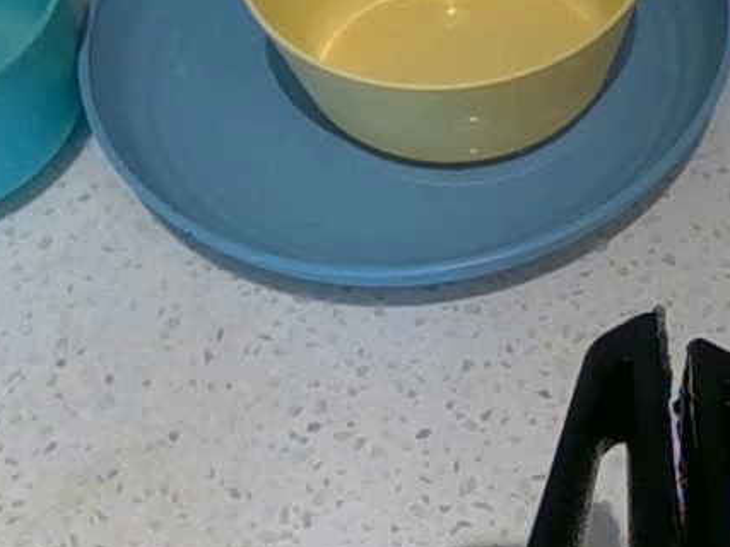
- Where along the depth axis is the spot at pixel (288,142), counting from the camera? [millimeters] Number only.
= 350
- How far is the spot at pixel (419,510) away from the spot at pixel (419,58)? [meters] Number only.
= 0.15
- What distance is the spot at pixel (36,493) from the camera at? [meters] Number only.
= 0.31
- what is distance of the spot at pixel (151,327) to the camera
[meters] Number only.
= 0.33
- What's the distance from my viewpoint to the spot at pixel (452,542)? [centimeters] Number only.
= 28
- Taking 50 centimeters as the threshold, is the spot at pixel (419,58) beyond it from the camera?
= No.
